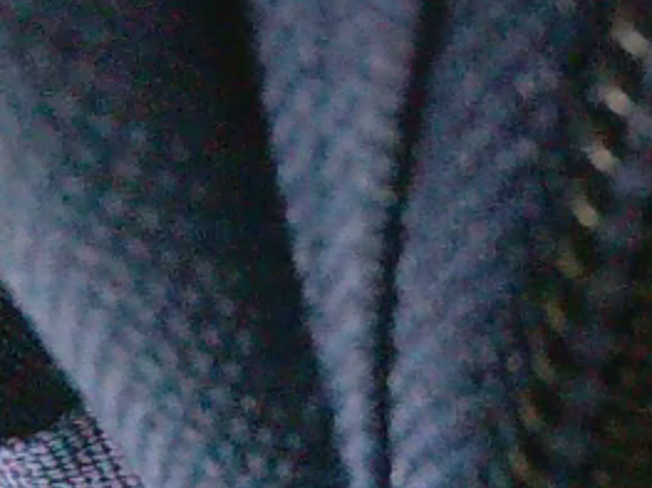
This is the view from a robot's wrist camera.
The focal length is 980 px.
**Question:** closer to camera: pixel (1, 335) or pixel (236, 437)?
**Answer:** Pixel (236, 437) is in front.

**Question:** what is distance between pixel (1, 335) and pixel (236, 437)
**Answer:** That's roughly 7.0 centimeters.

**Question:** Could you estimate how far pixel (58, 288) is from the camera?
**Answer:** It's 6.2 centimeters away.

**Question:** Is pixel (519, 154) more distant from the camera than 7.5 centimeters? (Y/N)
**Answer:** N

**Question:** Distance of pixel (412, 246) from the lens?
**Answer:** Roughly 5.6 centimeters from the viewpoint.

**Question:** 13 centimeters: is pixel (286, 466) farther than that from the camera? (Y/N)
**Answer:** N

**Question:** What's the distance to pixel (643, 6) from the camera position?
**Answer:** Looks like 4.5 centimeters.

